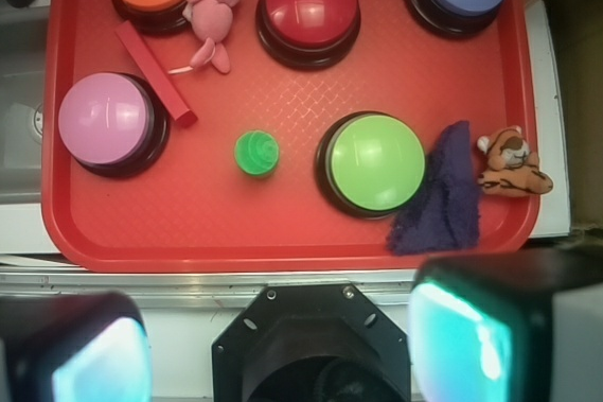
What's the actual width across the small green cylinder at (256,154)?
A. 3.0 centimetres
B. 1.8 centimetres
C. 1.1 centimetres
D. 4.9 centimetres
A
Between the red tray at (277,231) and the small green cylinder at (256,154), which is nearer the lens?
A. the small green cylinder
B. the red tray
A
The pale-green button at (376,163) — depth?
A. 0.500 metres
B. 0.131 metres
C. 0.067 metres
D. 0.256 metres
D
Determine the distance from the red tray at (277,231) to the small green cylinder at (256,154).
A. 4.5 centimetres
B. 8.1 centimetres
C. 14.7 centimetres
B
